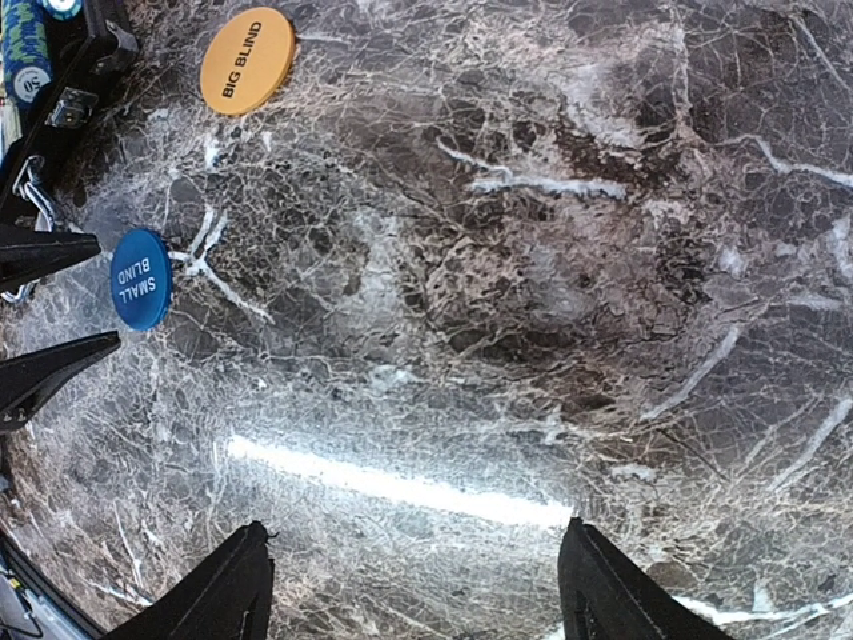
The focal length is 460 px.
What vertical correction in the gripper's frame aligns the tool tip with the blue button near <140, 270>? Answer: In the gripper frame, the vertical correction needed to align with the blue button near <140, 270> is 28 mm up.
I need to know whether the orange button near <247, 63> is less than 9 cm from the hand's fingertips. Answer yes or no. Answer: no
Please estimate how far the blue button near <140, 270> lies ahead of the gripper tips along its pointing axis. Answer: The blue button near <140, 270> is 118 mm ahead.
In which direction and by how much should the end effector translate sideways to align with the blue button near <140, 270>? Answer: Roughly 130 mm left for the blue button near <140, 270>.
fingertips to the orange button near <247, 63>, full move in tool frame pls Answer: The hand-frame displacement from the fingertips to the orange button near <247, 63> is 69 mm left, 114 mm up and 125 mm forward.
